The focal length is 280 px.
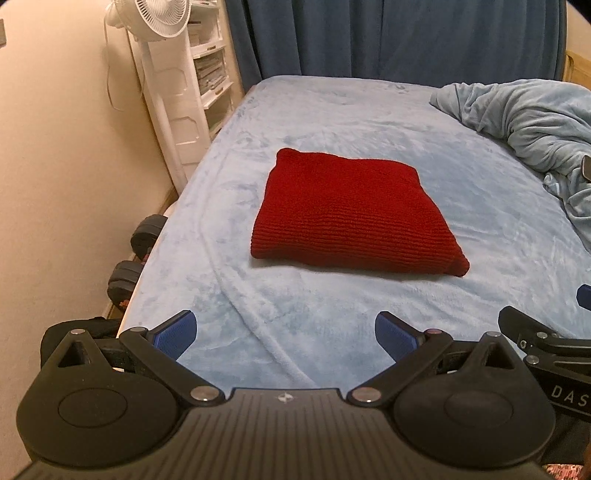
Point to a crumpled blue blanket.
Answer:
(535, 122)

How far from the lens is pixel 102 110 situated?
0.720 m

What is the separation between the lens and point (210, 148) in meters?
0.730

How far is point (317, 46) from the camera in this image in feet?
3.773

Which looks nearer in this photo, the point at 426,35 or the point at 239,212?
the point at 239,212

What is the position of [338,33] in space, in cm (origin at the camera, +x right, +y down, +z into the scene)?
(26.6, -108.2, 108.2)

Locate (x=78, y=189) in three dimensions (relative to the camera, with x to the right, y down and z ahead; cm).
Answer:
(-65.6, -17.3, 67.2)

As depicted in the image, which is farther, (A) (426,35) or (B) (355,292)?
(A) (426,35)

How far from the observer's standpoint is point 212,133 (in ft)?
3.852

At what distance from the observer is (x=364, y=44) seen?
44.21 inches

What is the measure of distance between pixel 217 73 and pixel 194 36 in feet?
0.814

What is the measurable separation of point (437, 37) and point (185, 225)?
59.58 inches

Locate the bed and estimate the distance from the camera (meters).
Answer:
(332, 122), 0.821 meters

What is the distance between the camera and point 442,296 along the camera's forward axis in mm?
359

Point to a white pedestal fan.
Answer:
(162, 22)

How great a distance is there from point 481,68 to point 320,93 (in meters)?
0.996

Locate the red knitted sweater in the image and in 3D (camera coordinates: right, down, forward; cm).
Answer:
(351, 218), at (8.8, -3.6, 36.9)

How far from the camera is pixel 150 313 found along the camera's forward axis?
1.184ft

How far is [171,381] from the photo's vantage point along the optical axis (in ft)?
0.206

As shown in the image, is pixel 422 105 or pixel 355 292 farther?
pixel 422 105

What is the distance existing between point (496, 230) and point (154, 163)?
127.6 cm
